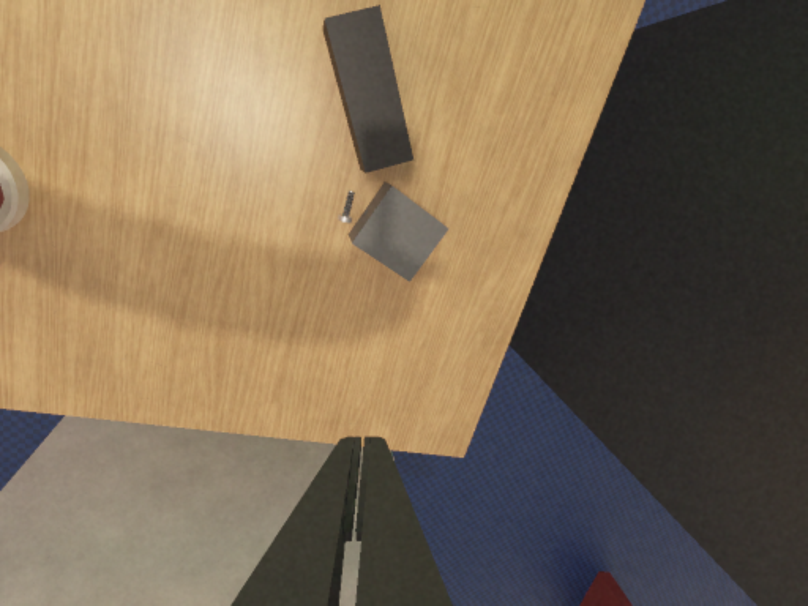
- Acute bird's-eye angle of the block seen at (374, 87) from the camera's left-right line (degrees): 76
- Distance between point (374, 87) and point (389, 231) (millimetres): 128
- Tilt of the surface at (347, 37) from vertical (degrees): 90
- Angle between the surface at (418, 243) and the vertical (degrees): 90
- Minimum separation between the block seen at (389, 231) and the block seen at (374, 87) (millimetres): 18
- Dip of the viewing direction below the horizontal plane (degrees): 66
